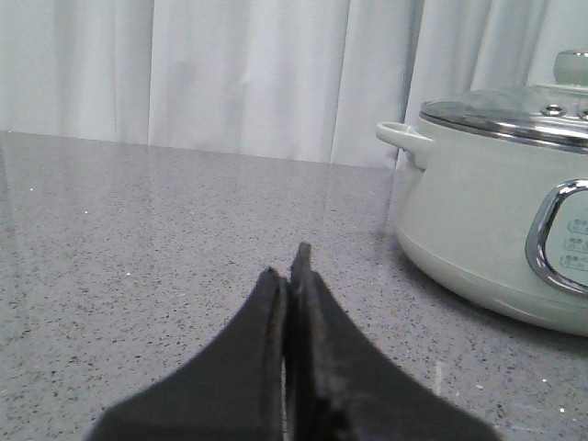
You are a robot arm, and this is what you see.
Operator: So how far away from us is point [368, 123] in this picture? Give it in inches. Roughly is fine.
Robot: Approximately 30 inches
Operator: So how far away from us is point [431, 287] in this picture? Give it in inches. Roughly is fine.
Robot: Approximately 14 inches
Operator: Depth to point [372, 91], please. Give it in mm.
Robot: Approximately 752 millimetres
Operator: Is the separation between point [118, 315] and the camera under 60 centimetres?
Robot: Yes
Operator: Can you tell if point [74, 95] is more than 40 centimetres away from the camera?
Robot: Yes
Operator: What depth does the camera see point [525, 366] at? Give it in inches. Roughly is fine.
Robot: Approximately 11 inches
